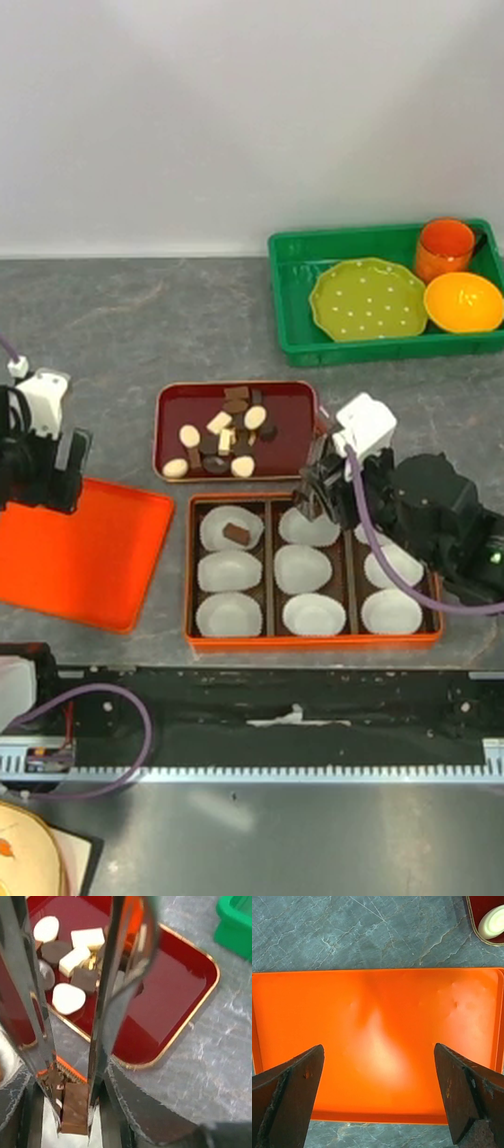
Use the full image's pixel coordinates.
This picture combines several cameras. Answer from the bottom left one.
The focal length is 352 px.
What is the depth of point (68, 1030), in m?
0.369
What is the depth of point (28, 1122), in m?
0.090
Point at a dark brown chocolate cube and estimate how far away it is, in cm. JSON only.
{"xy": [74, 1106], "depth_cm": 12.9}
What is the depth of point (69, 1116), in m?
0.129
